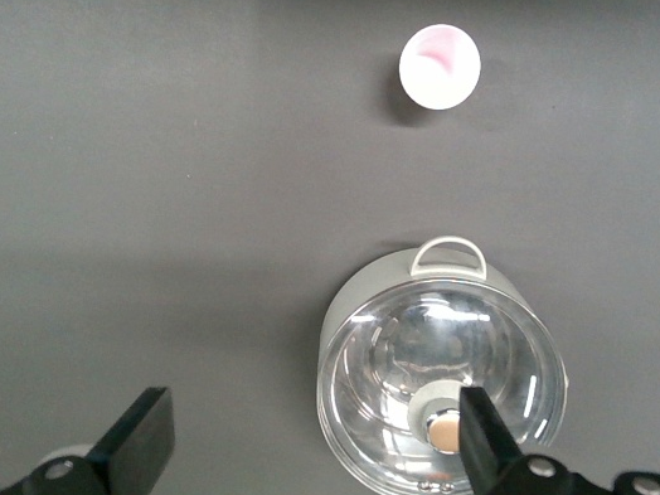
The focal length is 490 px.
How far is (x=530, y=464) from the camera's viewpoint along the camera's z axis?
4.25 inches

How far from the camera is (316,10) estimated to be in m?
0.522

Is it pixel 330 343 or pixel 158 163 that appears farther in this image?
pixel 158 163

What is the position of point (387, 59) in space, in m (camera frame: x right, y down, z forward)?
(0.063, -0.208, 0.531)

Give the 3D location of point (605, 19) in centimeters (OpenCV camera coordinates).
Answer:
(29.8, -24.7, 51.1)

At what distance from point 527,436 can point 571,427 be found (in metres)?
0.158

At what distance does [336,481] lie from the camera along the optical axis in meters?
0.651

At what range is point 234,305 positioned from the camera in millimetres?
601

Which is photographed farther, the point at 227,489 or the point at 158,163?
the point at 227,489

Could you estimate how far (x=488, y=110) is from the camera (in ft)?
1.764

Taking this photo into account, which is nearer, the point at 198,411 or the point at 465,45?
the point at 465,45

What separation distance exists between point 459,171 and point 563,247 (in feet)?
0.508

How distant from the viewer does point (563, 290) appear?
579mm

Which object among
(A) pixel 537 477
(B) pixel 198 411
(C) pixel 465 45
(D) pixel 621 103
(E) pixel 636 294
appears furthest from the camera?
(B) pixel 198 411

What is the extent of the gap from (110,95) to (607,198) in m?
0.583

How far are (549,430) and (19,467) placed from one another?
672 mm

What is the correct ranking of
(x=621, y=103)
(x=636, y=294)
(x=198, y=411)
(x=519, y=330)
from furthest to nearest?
(x=198, y=411), (x=636, y=294), (x=621, y=103), (x=519, y=330)

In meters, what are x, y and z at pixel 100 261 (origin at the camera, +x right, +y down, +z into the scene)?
(-0.279, 0.017, 0.596)

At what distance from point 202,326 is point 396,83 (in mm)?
371

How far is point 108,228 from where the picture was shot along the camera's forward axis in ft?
1.923

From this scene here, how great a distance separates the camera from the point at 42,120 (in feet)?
1.838

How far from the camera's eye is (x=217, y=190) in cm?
57.0

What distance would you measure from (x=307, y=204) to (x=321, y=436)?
0.993 feet
